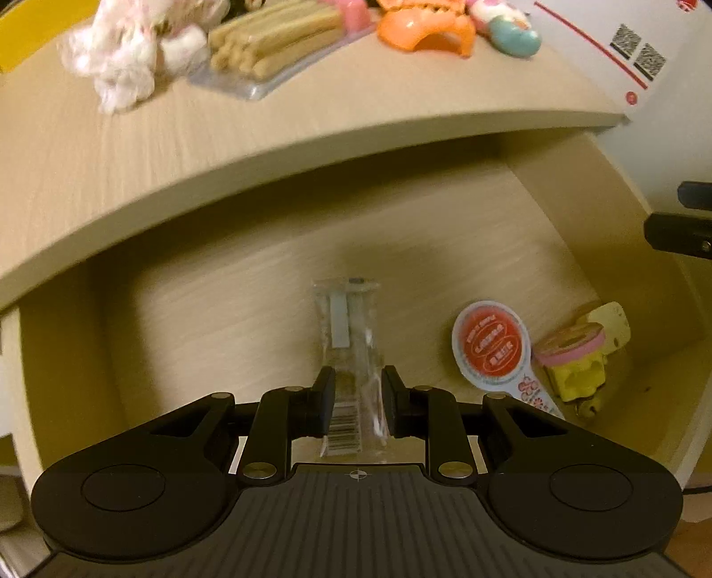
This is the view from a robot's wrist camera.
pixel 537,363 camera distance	20.9 cm
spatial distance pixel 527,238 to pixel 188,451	27.9 cm
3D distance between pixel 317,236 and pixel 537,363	18.0 cm
